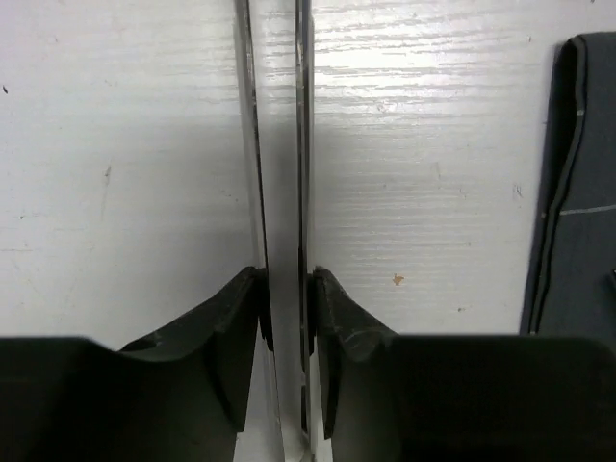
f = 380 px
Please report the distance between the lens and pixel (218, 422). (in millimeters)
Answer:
79 mm
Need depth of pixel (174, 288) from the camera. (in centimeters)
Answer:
15.2 cm
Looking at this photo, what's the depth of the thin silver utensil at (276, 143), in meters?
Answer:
0.137 m
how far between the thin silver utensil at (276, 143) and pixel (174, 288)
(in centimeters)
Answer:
7.0 cm
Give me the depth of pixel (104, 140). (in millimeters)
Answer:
136 mm
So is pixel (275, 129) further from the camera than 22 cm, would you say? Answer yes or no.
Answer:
no
